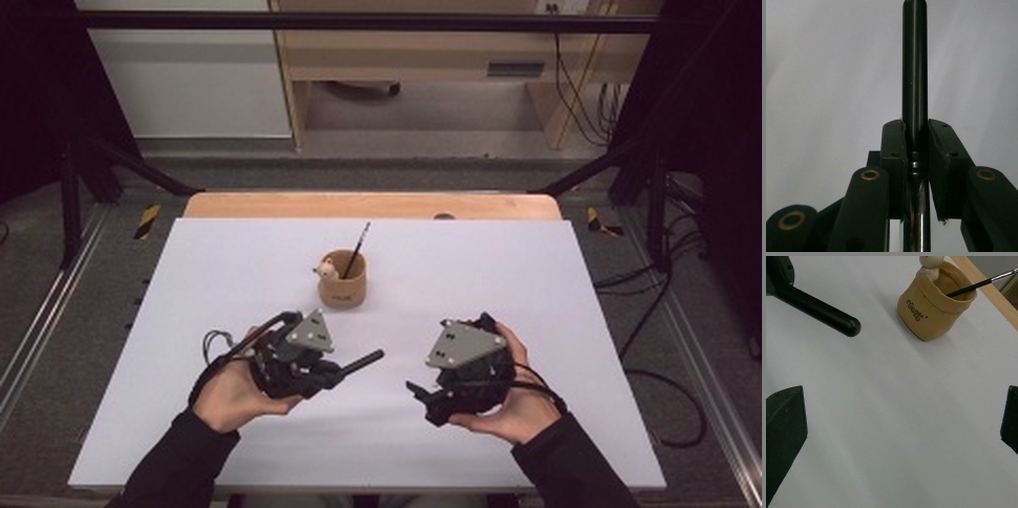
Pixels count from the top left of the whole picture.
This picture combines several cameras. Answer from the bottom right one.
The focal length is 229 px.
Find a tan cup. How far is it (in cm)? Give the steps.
Pixel: (931, 308)
Opposite edges: (910, 329), (959, 270)
Apparent size = √((959 - 910)² + (329 - 270)²) = 77 px
True size ≈ 9.9 cm
Distance = focal length · true size / apparent size = 229 · 9.9 / 77 = 29.4 cm
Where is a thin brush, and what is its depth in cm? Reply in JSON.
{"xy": [986, 280], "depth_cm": 27.6}
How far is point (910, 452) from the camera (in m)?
0.238
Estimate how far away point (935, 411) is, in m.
0.272
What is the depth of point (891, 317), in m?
0.327
